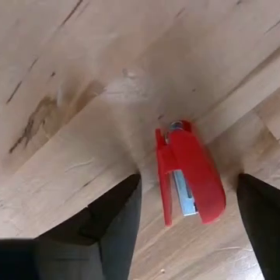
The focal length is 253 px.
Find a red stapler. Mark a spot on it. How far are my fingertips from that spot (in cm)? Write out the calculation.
Where the fingertips would meet: at (193, 183), depth ≈ 10.9 cm
Red stapler: at (191, 197), depth ≈ 10.2 cm
Ahead = object depth - fingertip depth = 10.2 - 10.9 = -0.7 cm
Right of the fingertips ≈ -0.1 cm
Down from the fingertips ≈ 0.5 cm
Distance = √(ahead² + right² + down²) = √((-0.7)² + (-0.1)² + 0.5²) = 0.9 cm
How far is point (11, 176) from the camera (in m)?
0.108
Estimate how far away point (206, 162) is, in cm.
9.9
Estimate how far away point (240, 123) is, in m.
0.105
